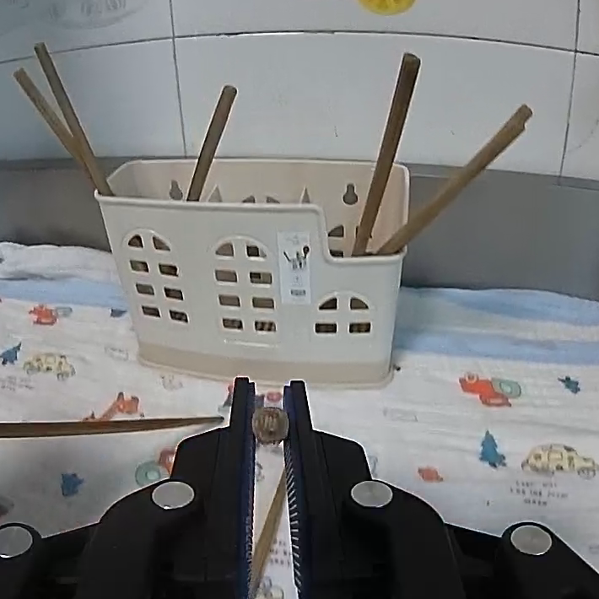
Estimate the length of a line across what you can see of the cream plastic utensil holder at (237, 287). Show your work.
Real size ~ 18.6 cm
Edges: (117, 266), (400, 275)
Apparent size = sqrt((400 - 117)**2 + (275 - 266)**2) = 283 px
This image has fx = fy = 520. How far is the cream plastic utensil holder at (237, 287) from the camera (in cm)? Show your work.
Depth = focal length * real size / apparent size = 520 * 18.6 / 283 = 34.2 cm
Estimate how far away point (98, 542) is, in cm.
6.5
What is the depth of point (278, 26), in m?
0.38
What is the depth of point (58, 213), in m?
0.49
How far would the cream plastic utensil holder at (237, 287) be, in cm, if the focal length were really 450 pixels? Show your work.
Depth = focal length * real size / apparent size = 450 * 18.6 / 283 = 29.6 cm
